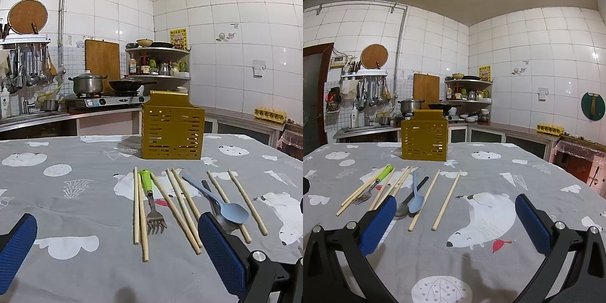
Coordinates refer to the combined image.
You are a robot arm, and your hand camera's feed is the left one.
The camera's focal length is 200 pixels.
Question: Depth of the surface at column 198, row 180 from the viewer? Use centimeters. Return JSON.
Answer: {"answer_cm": 38.4}

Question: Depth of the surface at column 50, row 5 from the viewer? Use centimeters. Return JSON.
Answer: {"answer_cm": 127.4}

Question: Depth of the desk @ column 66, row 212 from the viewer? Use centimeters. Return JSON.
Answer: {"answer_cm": 25.0}

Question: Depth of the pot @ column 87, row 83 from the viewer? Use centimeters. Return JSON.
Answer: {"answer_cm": 141.5}

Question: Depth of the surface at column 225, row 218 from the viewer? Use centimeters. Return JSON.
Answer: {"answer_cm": 26.4}

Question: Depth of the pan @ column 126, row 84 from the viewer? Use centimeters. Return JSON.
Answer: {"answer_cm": 169.4}

